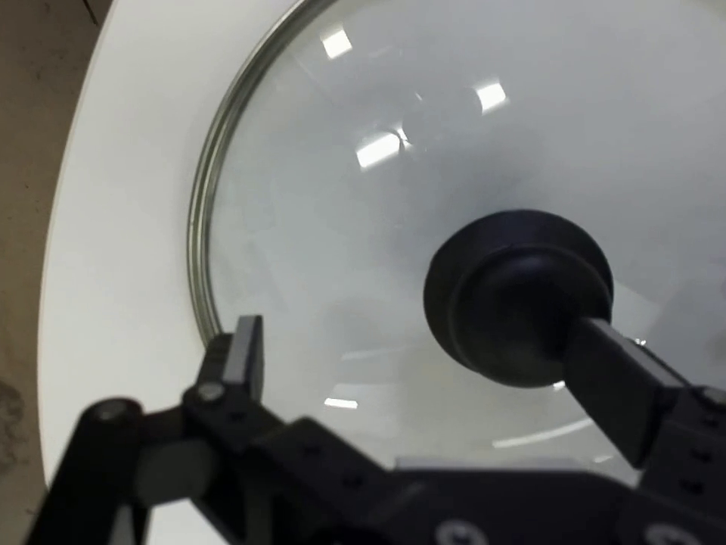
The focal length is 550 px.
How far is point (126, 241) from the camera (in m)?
0.251
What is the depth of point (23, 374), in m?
1.215
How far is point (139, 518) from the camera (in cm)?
9.5
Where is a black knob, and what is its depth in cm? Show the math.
Pixel: (516, 303)
Opposite edges: (460, 363), (574, 223)
Apparent size = √((574 - 460)² + (363 - 223)²) = 181 px
True size ≈ 5.8 cm
Depth = focal length · true size / apparent size = 550 · 5.8 / 181 = 17.6 cm
